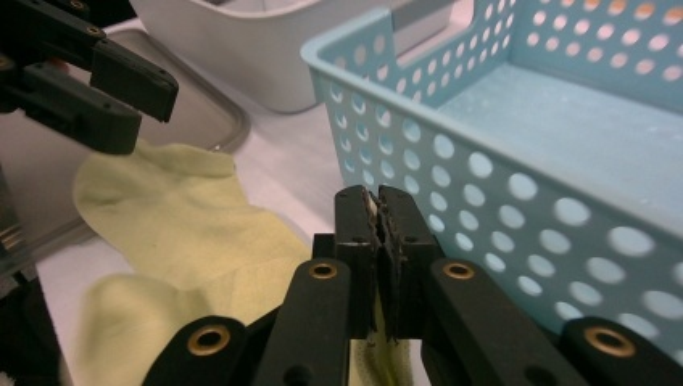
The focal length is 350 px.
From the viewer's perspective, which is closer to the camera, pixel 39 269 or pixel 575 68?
pixel 39 269

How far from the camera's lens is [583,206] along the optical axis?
9.6 cm

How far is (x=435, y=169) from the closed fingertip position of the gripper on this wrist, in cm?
4.2

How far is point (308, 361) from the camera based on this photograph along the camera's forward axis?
0.05 metres

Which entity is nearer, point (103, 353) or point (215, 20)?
point (103, 353)

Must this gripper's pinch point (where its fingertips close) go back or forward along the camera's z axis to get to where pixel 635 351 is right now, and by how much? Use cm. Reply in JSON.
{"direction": "back", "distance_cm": 6.0}

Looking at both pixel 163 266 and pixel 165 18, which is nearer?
pixel 163 266

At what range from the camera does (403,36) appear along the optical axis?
0.30 meters

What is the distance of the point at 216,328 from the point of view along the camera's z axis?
0.186 ft

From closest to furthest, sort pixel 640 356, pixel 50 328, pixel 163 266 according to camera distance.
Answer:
pixel 640 356
pixel 163 266
pixel 50 328

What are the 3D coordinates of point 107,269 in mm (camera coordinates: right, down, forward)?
(-129, 42, 192)

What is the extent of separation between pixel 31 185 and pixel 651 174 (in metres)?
0.40

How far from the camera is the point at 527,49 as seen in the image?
0.900ft

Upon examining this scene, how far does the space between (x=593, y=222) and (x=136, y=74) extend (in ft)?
0.63

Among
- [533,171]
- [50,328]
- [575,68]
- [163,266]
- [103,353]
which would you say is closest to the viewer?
[533,171]

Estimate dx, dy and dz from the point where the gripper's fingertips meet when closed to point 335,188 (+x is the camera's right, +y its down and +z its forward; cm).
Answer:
(-1.2, -0.9, 10.3)

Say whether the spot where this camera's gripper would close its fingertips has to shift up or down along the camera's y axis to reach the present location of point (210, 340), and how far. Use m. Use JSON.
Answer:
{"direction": "down", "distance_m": 0.017}

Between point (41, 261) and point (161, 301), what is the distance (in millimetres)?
100

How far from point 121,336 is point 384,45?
188mm

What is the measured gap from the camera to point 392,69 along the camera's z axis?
0.675 feet

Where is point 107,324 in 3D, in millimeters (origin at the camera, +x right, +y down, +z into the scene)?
(-99, 56, 148)

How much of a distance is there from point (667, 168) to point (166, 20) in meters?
0.39

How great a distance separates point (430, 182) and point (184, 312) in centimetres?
12.8

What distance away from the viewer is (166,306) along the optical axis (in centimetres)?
15.9

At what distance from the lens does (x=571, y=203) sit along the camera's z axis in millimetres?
99

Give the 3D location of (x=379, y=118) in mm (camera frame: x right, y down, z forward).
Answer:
(16, -31, 147)

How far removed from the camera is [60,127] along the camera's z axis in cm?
13.5
